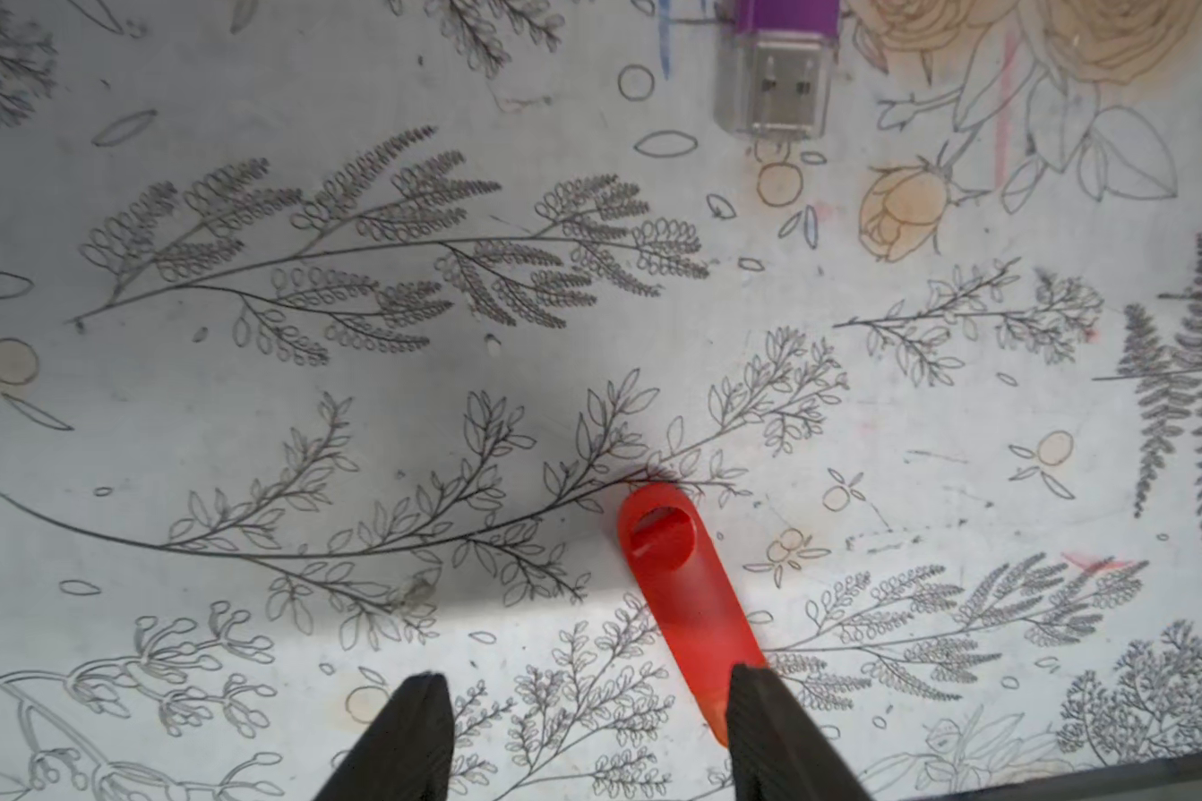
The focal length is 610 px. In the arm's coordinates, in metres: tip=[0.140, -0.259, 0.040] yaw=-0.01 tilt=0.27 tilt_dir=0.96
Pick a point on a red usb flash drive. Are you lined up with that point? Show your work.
Red usb flash drive: at (662, 532)
Where the gripper would land: (556, 582)
Gap right in the image ≈ 0.020 m
Gap up in the image ≈ 0.012 m
Image right, in the arm's axes = (cos(yaw), sin(yaw)) = (cos(-0.01), sin(-0.01)) = (1.000, -0.010)
Image up, in the arm's axes = (-sin(yaw), cos(yaw)) = (0.010, 1.000)
Move = gap right × image right + gap up × image up = 0.020 × (1.000, -0.010) + 0.012 × (0.010, 1.000) = (0.020, 0.012) m
Goal = tip + move = (0.140, -0.259) + (0.020, 0.012) = (0.160, -0.247) m
Distance to move = √(0.020² + 0.012²) = 0.023 m
Lined up (within 0.02 m)? 0.023 ≥ 0.02, so no
